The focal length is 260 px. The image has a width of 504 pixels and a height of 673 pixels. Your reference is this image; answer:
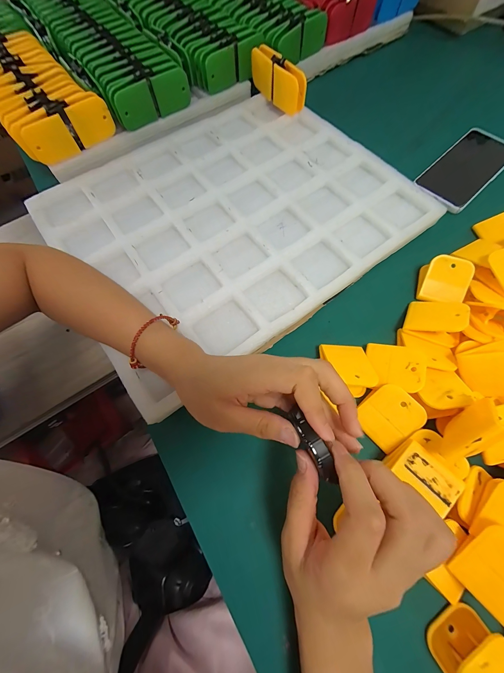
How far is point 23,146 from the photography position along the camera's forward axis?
337 mm

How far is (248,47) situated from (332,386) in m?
0.54

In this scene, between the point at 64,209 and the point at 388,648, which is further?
the point at 64,209

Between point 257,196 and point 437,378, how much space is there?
300 millimetres

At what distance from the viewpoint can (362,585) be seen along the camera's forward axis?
0.13 metres

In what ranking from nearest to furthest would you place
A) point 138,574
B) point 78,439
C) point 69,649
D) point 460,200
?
point 69,649
point 138,574
point 460,200
point 78,439

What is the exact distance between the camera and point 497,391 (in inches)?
9.48

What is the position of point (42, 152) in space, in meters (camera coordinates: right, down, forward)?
(-0.286, -0.250, 0.348)

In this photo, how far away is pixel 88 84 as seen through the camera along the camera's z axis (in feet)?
1.20

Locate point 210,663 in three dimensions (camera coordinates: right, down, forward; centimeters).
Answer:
(-4.7, 36.3, 28.4)

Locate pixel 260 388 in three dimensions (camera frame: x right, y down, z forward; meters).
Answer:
(0.005, 0.034, 0.168)

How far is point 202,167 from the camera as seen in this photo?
14.62 inches

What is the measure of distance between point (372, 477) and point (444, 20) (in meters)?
0.82

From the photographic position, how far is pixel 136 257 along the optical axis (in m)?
0.31

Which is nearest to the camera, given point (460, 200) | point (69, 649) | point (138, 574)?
point (69, 649)

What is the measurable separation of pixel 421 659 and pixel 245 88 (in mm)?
722

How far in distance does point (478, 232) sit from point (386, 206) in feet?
0.42

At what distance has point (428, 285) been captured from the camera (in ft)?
1.00

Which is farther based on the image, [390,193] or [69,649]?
[390,193]

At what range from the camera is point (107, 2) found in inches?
17.32

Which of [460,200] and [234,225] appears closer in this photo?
[234,225]

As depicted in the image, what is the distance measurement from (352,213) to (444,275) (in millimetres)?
133

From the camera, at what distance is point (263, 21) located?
1.379 ft
